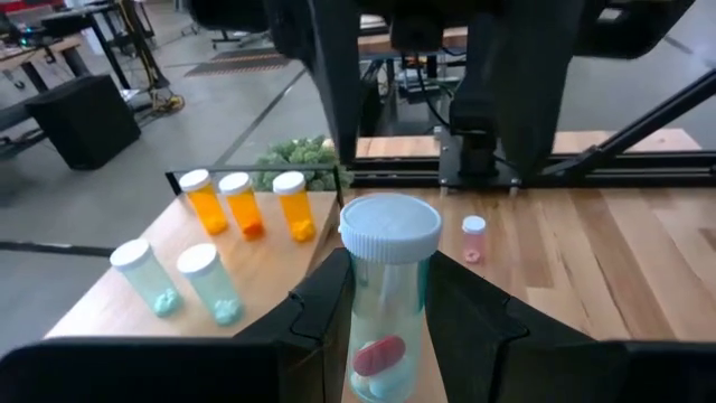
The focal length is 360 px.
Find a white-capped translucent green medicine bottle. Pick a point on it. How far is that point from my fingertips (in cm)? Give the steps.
Where the fingertips would meet: pixel (394, 268), depth ≈ 11.0 cm
White-capped translucent green medicine bottle: pixel (132, 259), depth ≈ 25.2 cm
Ahead = object depth - fingertip depth = 25.2 - 11.0 = 14.2 cm
Right of the fingertips ≈ -17.0 cm
Down from the fingertips ≈ 1.9 cm
Total distance = sqrt(ahead^2 + right^2 + down^2) = sqrt(14.2^2 + (-17.0)^2 + 1.9^2) = 22.2 cm
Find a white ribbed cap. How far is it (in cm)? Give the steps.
Pixel: (392, 223)
Edge pixels: (339, 228), (440, 228)
Size in the image = 440 - 339 = 101 px
Real size ≈ 2.7 cm
Depth = focal length * real size / size in the image = 360 * 2.7 / 101 = 9.6 cm
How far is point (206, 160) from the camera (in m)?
2.632
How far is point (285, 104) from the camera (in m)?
3.265
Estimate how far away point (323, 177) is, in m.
0.496
